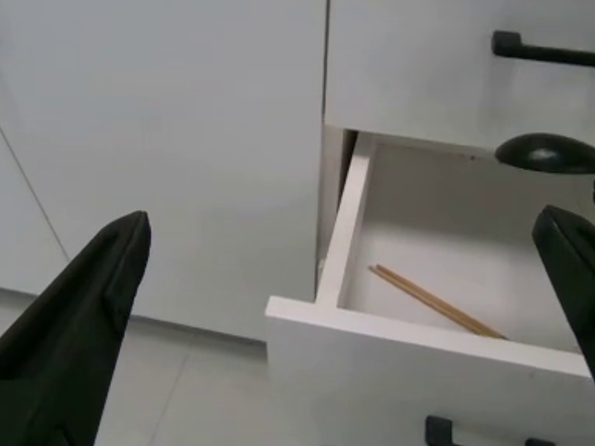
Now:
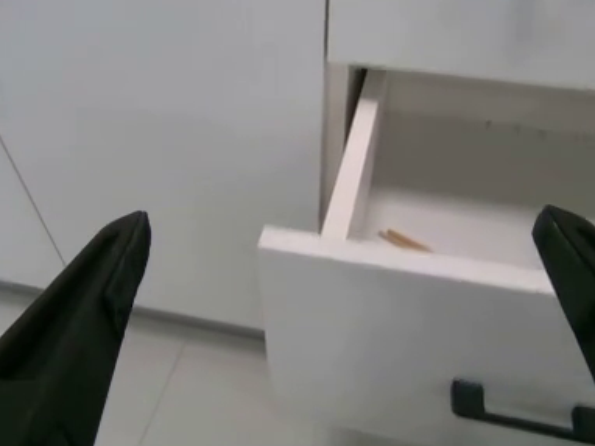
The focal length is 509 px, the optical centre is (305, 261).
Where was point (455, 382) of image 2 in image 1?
[429, 419]
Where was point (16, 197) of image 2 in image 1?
[36, 223]
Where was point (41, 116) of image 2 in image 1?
[62, 157]
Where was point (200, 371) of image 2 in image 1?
[203, 378]
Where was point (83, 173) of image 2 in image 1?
[99, 206]
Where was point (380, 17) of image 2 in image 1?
[372, 92]
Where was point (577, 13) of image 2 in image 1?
[543, 96]
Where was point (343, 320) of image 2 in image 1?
[334, 373]
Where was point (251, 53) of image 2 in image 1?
[256, 115]
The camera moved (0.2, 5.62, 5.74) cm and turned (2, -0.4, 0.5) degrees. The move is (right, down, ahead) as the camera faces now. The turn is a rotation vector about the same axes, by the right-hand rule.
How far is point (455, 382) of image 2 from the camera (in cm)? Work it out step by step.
Same point in image 1: (429, 419)
Lens distortion: small
Corrected for the turn = (429, 419) rotated by (-2, 0.4, -0.5) degrees = (436, 438)
Parallax in y = 438 − 382 = 56 px
Pixels from centre = 438 − 261 = 177 px
Depth = (focal length × move down − pixels from centre × move ahead) / parallax = (509 × 5.62 − 177 × 5.74) / 56 = (2860.58 − 1015.98) / 56 = 1844.6 / 56 = 32.9 cm
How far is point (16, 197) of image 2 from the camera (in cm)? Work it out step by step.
Same point in image 1: (36, 223)
Lens distortion: small
Corrected for the turn = (36, 223) rotated by (-2, 0.4, -0.5) degrees = (41, 243)
Parallax in y = 243 − 197 = 46 px
Pixels from centre = 243 − 261 = -18 px
Depth = (focal length × move down − pixels from centre × move ahead) / parallax = (509 × 5.62 − (-18) × 5.74) / 46 = (2860.58 − (-103.32)) / 46 = 2963.9 / 46 = 64.4 cm
